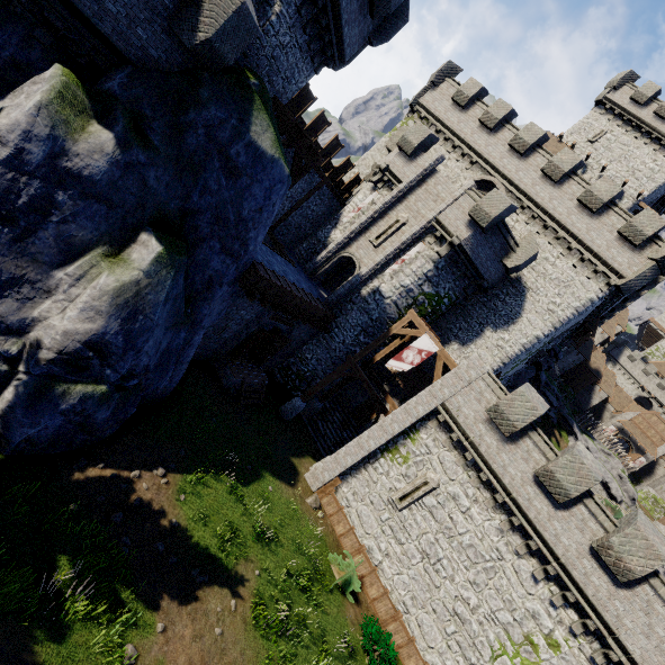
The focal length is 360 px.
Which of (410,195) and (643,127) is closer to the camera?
(410,195)

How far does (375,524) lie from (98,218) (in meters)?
17.2

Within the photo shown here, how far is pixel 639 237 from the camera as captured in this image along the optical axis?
793 inches

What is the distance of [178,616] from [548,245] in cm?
2552

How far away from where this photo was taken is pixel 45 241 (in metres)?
8.42

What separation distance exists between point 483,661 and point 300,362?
16526mm

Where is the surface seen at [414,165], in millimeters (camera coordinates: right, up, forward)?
(5159, 10464, 22303)

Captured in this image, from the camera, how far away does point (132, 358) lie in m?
10.1

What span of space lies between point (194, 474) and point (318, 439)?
11179 millimetres

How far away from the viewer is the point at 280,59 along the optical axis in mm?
12760

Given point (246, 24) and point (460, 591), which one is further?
point (460, 591)

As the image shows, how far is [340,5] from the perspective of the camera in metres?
11.5

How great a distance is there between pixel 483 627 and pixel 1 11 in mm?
25110

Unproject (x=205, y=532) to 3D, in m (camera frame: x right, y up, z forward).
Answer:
(-4.23, -6.65, 12.17)

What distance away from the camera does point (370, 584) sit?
17.4 meters

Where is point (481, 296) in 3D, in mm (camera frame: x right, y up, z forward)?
(9793, 2398, 23673)

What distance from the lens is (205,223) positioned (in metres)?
11.5

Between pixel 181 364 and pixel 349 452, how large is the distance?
9481mm

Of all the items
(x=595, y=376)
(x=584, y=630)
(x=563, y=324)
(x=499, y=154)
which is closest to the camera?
(x=584, y=630)

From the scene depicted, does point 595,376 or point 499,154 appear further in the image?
point 595,376

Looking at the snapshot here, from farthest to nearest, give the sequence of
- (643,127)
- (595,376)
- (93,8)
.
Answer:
(595,376) → (643,127) → (93,8)

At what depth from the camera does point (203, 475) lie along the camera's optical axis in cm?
1364

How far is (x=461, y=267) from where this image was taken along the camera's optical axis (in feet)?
70.9
